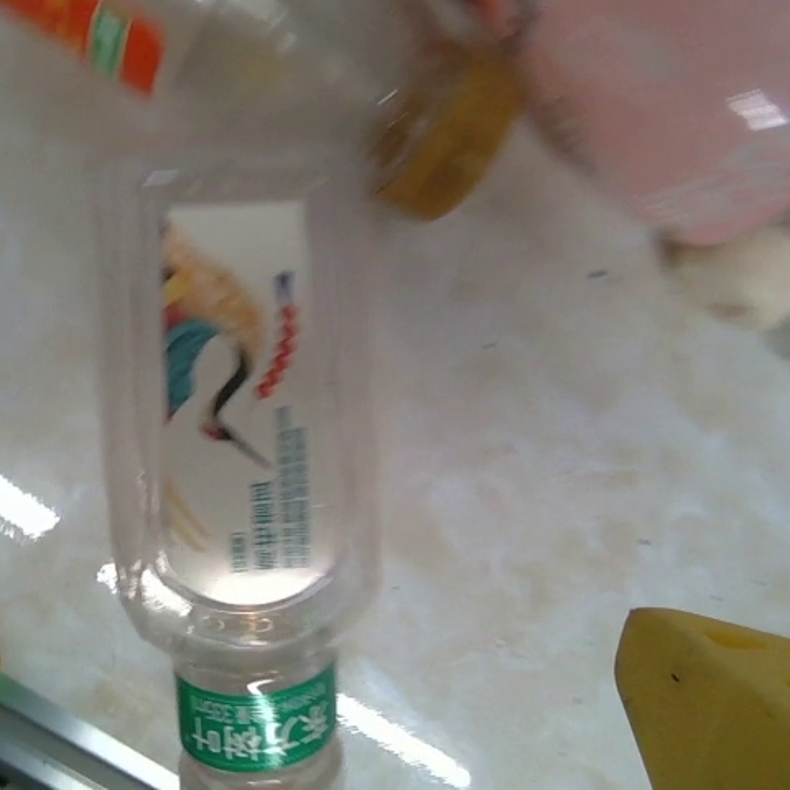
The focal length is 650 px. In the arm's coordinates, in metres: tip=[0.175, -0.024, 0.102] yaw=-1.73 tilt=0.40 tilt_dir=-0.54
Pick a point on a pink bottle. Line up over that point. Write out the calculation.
Pink bottle: at (692, 97)
Spot straight below the gripper: (280, 561)
Gap right in the picture: about 0.084 m
Gap up in the picture: about 0.094 m
Picture right, in the arm's axes = (cos(yaw), sin(yaw)) = (cos(-1.73), sin(-1.73)) = (-0.159, -0.987)
Picture up, in the arm's axes = (-sin(yaw), cos(yaw)) = (0.987, -0.159)
Move = gap right * picture right + gap up * picture up = 0.084 * (-0.159, -0.987) + 0.094 * (0.987, -0.159) = (0.079, -0.098) m
New position = tip + move = (0.175, -0.024) + (0.079, -0.098) = (0.254, -0.122) m
Distance to move = sqrt(0.079^2 + (-0.098)^2) = 0.126 m
Lined up before the move (within 0.02 m)? 0.126 >= 0.02, so no
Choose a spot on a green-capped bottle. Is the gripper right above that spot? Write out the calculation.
Green-capped bottle: at (237, 478)
Spot straight below the gripper: (280, 561)
Gap right in the picture: about -0.009 m
Gap up in the picture: about 0.017 m
Picture right, in the arm's axes = (cos(yaw), sin(yaw)) = (cos(-1.73), sin(-1.73)) = (-0.159, -0.987)
Picture up, in the arm's axes = (-sin(yaw), cos(yaw)) = (0.987, -0.159)
Move = gap right * picture right + gap up * picture up = -0.009 * (-0.159, -0.987) + 0.017 * (0.987, -0.159) = (0.018, 0.006) m
New position = tip + move = (0.175, -0.024) + (0.018, 0.006) = (0.193, -0.018) m
Distance to move = sqrt(0.018^2 + 0.006^2) = 0.019 m
Lined up (within 0.02 m)? 0.019 < 0.02, so yes
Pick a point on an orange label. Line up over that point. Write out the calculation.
Orange label: at (99, 37)
Spot straight below the gripper: (280, 561)
Gap right in the picture: about -0.035 m
Gap up in the picture: about 0.105 m
Picture right, in the arm's axes = (cos(yaw), sin(yaw)) = (cos(-1.73), sin(-1.73)) = (-0.159, -0.987)
Picture up, in the arm's axes = (-sin(yaw), cos(yaw)) = (0.987, -0.159)
Move = gap right * picture right + gap up * picture up = -0.035 * (-0.159, -0.987) + 0.105 * (0.987, -0.159) = (0.109, 0.018) m
New position = tip + move = (0.175, -0.024) + (0.109, 0.018) = (0.284, -0.006) m
Distance to move = sqrt(0.109^2 + 0.018^2) = 0.110 m
Lined up before the move (within 0.02 m)? 0.110 >= 0.02, so no
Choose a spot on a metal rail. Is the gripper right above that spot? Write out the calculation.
Metal rail: at (32, 723)
Spot straight below the gripper: (280, 561)
Gap right in the picture: about -0.064 m
Gap up in the picture: about -0.066 m
Picture right, in the arm's axes = (cos(yaw), sin(yaw)) = (cos(-1.73), sin(-1.73)) = (-0.159, -0.987)
Picture up, in the arm's axes = (-sin(yaw), cos(yaw)) = (0.987, -0.159)
Move = gap right * picture right + gap up * picture up = -0.064 * (-0.159, -0.987) + (-0.066) * (0.987, -0.159) = (-0.055, 0.074) m
New position = tip + move = (0.175, -0.024) + (-0.055, 0.074) = (0.120, 0.050) m
Distance to move = sqrt((-0.055)^2 + 0.074^2) = 0.092 m
Lined up (within 0.02 m)? 0.092 >= 0.02, so no
